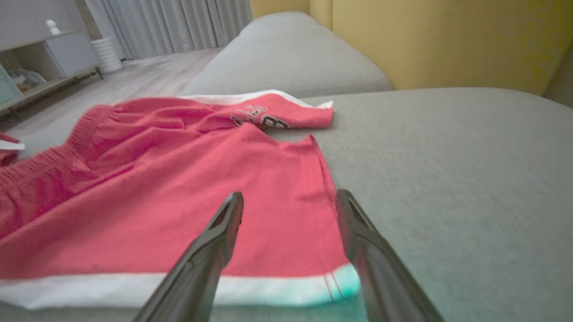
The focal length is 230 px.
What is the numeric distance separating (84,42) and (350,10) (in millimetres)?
2729

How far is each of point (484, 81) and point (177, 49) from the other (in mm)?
3841

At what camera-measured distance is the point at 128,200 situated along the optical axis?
0.603 ft

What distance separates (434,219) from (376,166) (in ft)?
0.21

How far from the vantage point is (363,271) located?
0.07 m

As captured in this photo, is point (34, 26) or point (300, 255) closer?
point (300, 255)

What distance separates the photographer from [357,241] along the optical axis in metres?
0.08

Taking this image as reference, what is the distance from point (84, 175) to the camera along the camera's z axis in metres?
0.20

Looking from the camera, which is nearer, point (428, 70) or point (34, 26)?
point (428, 70)

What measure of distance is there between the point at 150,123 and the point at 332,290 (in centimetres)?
24.3

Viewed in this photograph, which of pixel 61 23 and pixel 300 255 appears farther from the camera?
pixel 61 23

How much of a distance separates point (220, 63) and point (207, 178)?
0.64 meters

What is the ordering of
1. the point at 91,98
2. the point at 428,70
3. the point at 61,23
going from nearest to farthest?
the point at 428,70 → the point at 91,98 → the point at 61,23

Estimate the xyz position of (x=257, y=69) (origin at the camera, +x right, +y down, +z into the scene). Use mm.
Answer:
(-75, -237, 616)

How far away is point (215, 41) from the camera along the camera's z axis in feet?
11.10

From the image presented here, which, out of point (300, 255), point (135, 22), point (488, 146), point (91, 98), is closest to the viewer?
point (300, 255)

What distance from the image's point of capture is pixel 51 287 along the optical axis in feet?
0.46

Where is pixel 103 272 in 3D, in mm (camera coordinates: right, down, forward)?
(-122, 74, 143)

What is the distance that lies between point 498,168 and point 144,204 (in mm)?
300

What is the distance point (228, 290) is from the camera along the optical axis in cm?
12.4

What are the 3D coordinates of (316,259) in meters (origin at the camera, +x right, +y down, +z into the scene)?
(0.018, 0.060, 0.135)

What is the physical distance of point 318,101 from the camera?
357 mm

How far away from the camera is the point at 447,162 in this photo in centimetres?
20.2
